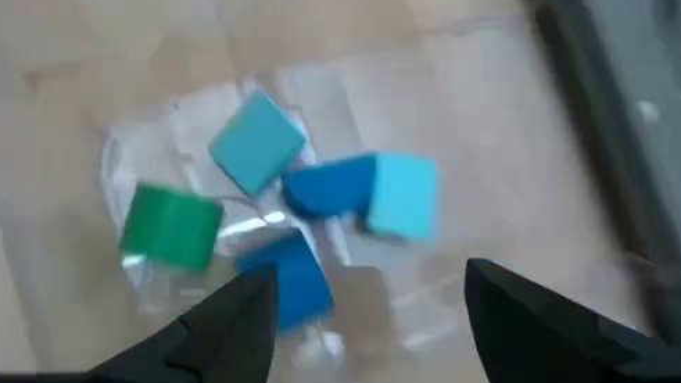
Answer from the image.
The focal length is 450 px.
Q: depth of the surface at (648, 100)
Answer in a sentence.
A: The depth of the surface at (648, 100) is 22.9 centimeters.
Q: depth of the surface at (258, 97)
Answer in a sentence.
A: The depth of the surface at (258, 97) is 19.4 centimeters.
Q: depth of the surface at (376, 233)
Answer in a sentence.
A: The depth of the surface at (376, 233) is 21.3 centimeters.
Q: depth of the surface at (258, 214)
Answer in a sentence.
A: The depth of the surface at (258, 214) is 20.7 centimeters.
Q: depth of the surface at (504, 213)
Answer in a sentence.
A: The depth of the surface at (504, 213) is 22.7 centimeters.
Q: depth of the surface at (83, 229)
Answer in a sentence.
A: The depth of the surface at (83, 229) is 19.4 centimeters.
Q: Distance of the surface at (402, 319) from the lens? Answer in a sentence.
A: In camera coordinates, the surface at (402, 319) has a depth of 21.2 centimeters.
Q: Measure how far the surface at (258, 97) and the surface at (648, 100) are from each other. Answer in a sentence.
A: The surface at (258, 97) and the surface at (648, 100) sit about 19.3 centimeters from each other.
